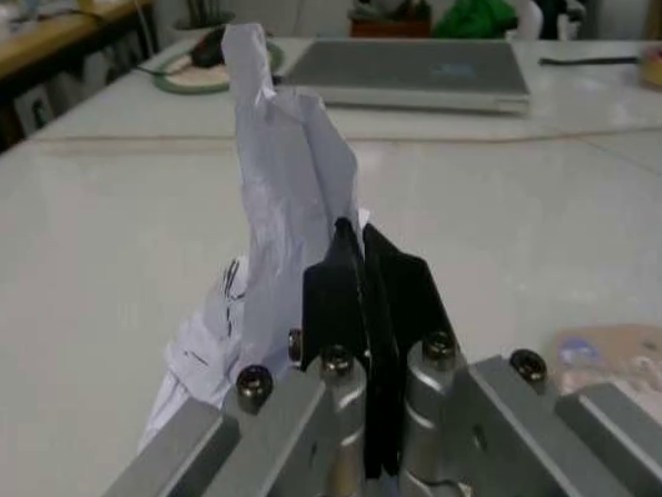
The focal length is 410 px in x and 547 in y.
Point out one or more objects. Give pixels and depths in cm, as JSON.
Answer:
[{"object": "tabletop", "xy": [174, 225], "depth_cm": 34.3}]

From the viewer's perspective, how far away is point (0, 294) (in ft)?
0.96

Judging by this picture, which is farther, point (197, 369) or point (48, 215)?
point (48, 215)

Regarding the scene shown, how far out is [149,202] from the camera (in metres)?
0.37

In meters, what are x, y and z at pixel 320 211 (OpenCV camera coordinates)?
(-0.005, -0.010, 0.152)

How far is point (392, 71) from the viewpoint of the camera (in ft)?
1.67

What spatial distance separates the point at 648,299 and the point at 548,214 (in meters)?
0.08

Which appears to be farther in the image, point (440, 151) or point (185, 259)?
point (440, 151)

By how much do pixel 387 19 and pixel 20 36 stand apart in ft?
4.69

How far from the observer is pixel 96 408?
0.22m

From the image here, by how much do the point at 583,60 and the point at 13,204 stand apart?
67.8cm

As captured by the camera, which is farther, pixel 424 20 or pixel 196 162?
pixel 424 20

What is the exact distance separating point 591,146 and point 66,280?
1.537 feet

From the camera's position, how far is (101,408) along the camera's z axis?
22.4 centimetres

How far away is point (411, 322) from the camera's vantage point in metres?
0.10

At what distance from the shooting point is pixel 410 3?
6.166ft

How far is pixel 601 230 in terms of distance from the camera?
30.8 cm

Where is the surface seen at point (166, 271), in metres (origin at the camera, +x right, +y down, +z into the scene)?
(-0.126, 0.013, 0.302)
